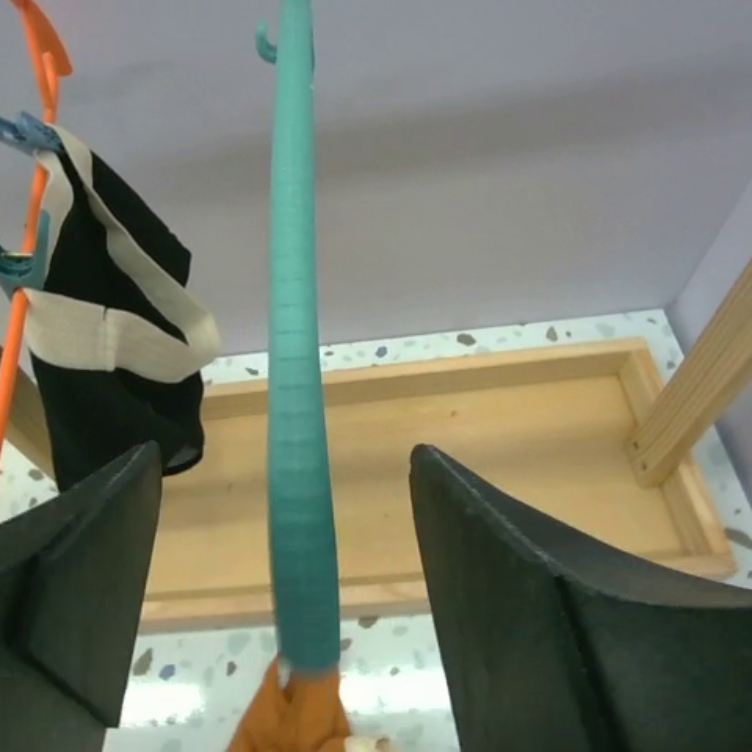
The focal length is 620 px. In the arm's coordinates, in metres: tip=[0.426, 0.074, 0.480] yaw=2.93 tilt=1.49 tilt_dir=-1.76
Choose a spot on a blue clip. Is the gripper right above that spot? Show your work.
Blue clip: at (28, 133)
Going straight down, the gripper lands at: (383, 714)
Offset right in the image ≈ -0.143 m
Offset up in the image ≈ 0.219 m
Image right, in the arm's axes = (cos(yaw), sin(yaw)) = (cos(2.93), sin(2.93)) = (-0.978, 0.210)
Image up, in the arm's axes = (-sin(yaw), cos(yaw)) = (-0.210, -0.978)
Move = offset right · image right + offset up · image up = -0.143 · (-0.978, 0.210) + 0.219 · (-0.210, -0.978) = (0.094, -0.244) m
Goal = tip + move = (0.426, 0.074) + (0.094, -0.244) = (0.520, -0.170) m
Distance to move = √(0.094² + (-0.244)²) = 0.261 m
Lined up (within 0.02 m)? 0.261 ≥ 0.02, so no
